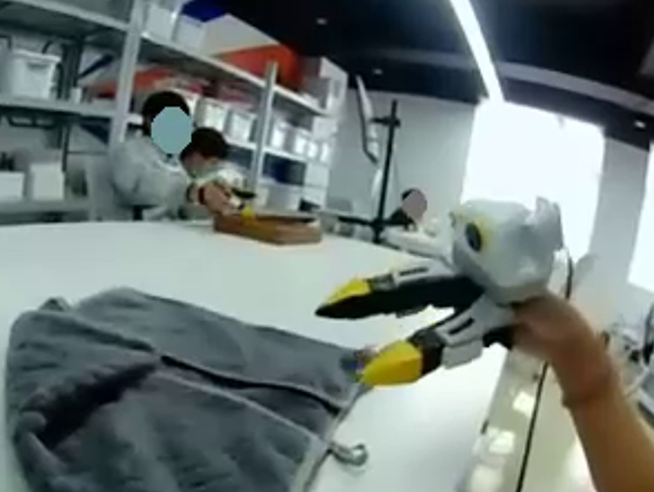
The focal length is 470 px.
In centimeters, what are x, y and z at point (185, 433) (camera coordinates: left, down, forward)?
(9.1, 12.2, 28.2)

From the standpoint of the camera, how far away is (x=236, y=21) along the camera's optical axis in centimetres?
422.0

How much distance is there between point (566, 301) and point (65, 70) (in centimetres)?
326.8

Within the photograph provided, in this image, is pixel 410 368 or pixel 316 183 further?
pixel 316 183

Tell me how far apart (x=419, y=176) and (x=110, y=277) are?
5.55 meters

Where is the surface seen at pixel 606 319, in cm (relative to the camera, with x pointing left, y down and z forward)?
(-353.3, 68.7, 513.0)

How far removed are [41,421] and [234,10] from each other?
458.5cm

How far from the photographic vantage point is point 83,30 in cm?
242.3

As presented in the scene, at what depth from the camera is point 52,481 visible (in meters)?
0.20

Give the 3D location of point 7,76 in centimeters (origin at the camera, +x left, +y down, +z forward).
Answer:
(148.8, -93.8, 185.4)

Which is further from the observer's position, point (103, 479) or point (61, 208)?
point (61, 208)

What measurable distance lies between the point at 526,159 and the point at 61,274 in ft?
19.16

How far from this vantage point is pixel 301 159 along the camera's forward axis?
462.0 cm

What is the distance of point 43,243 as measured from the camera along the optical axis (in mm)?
892

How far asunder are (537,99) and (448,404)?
5888mm

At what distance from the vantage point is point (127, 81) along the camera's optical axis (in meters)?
2.48

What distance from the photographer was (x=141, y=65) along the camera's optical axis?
3247 millimetres

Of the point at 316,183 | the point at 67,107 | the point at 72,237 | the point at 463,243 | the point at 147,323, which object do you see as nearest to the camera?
the point at 463,243

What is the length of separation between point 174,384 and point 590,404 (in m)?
0.36

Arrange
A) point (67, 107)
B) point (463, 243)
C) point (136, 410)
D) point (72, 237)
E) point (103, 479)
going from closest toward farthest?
point (103, 479), point (136, 410), point (463, 243), point (72, 237), point (67, 107)

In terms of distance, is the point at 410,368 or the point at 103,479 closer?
the point at 103,479

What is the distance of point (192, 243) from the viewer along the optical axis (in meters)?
1.19

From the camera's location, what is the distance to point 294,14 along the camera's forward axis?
4271 millimetres
